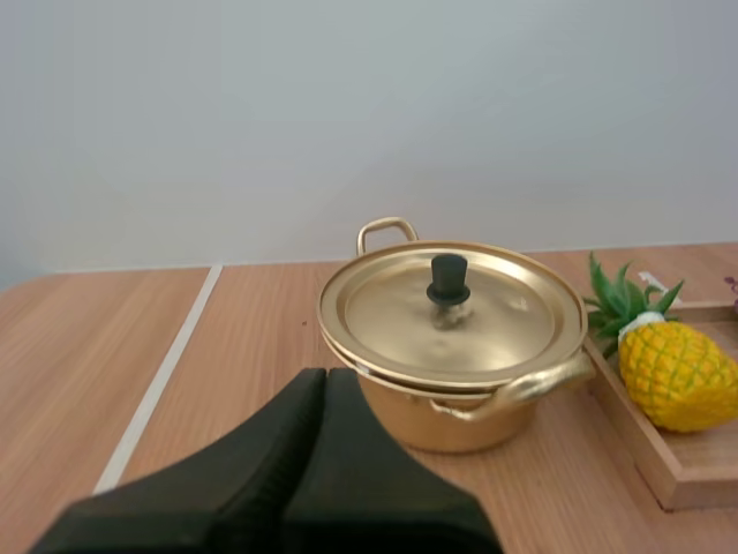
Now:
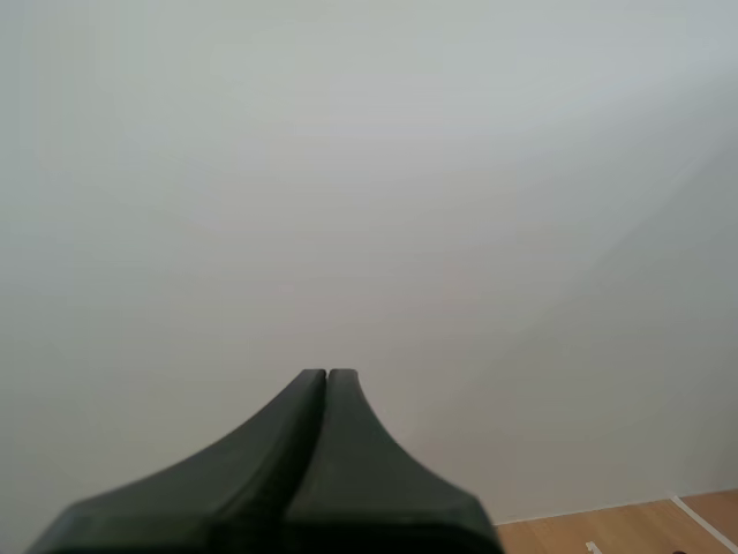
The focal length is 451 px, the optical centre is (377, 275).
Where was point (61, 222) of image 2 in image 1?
out of view
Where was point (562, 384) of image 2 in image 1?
[667, 54]
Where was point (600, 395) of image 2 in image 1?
[716, 79]
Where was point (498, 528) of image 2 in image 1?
[526, 253]
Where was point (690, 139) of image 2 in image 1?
out of view
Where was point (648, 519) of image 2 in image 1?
[719, 257]
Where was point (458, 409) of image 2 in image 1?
[506, 76]
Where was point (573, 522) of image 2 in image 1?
[622, 254]
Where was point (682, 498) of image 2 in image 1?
out of view
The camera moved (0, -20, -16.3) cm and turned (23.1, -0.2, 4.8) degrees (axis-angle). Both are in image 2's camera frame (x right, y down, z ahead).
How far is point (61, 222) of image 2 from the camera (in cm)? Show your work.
In image 1: out of view, so can't triangulate
Estimated depth ≈ 54.0 cm
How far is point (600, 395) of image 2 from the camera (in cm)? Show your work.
In image 1: (716, 79)
Lens distortion: small
Corrected for the turn = (716, 79) rotated by (-23.1, 0.2, -4.8) degrees = (678, 247)
Disparity in y = 247 - 395 = -148 px
Pixels from centre = 247 - 275 = -28 px
Depth = (focal length × move down - pixels from centre × move ahead) / disparity = (451 × (-20) - (-28) × (-16.3)) / (-148) = (-9020 - 456.4) / (-148) = -9476.4 / (-148) = 64.0 cm
